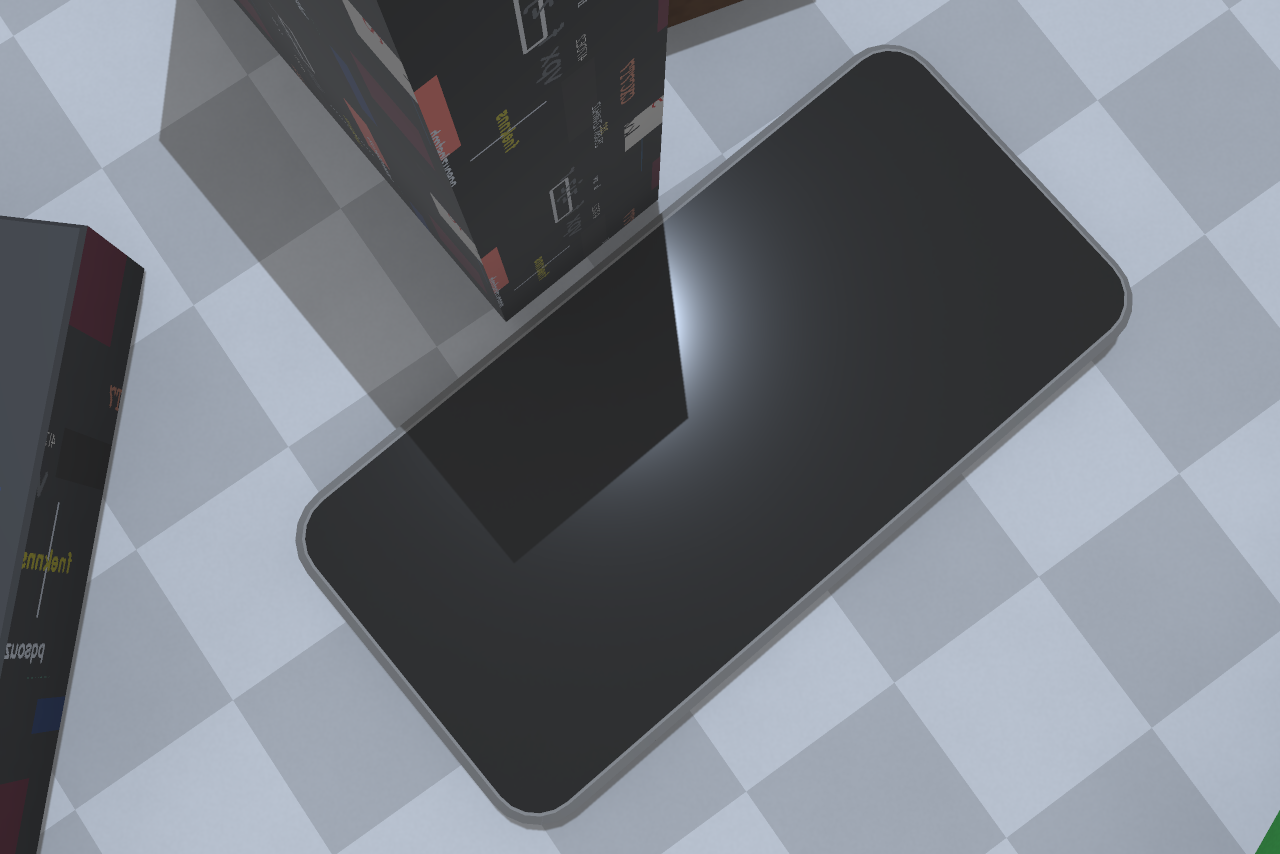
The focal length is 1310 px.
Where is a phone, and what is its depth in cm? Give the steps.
Position in the image: (710, 430)
Edge pixels: (401, 690), (1017, 157)
Size in pixels = √((1017 - 401)² + (690 - 157)²) = 815 px
Actual size ≈ 14.0 cm
Depth = focal length · actual size / size in pixels = 1310 · 14.0 / 815 = 22.5 cm
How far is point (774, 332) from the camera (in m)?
0.23
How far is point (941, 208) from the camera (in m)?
0.23
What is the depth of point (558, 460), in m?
0.22
